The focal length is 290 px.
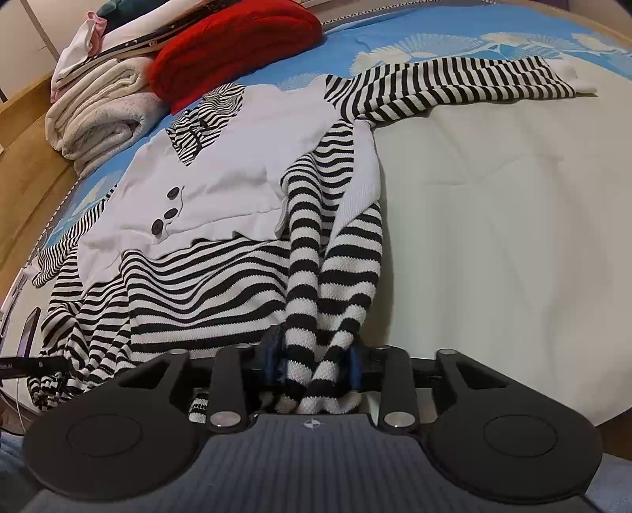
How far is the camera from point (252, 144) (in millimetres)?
375

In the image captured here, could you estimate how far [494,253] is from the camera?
180 mm

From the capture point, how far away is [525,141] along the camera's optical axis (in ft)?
0.746

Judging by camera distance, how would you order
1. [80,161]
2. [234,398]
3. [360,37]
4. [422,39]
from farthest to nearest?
[80,161] → [360,37] → [422,39] → [234,398]

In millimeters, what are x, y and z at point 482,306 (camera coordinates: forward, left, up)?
(164, -106, -26)

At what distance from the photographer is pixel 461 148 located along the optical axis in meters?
0.253

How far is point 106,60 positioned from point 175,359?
1283 mm

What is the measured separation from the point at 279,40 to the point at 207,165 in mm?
657

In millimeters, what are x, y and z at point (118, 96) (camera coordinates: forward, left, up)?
(797, 744, 640)

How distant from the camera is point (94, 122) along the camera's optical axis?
802 millimetres

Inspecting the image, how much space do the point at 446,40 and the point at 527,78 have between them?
1.000 ft

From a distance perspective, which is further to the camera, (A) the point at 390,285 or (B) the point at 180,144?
(B) the point at 180,144

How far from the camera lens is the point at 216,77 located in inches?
31.94

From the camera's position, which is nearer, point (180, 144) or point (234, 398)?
point (234, 398)

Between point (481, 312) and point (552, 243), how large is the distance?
82 millimetres

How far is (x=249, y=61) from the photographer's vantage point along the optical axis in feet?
2.564

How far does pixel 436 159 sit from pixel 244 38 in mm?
820

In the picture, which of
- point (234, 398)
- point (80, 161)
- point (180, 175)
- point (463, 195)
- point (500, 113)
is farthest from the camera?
point (80, 161)

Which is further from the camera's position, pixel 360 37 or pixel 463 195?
pixel 360 37

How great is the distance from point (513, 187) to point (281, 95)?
1.403ft

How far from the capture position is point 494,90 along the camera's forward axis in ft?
0.880

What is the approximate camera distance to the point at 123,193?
48.5 cm

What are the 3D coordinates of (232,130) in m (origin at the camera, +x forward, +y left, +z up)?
(0.441, 0.137, 0.224)
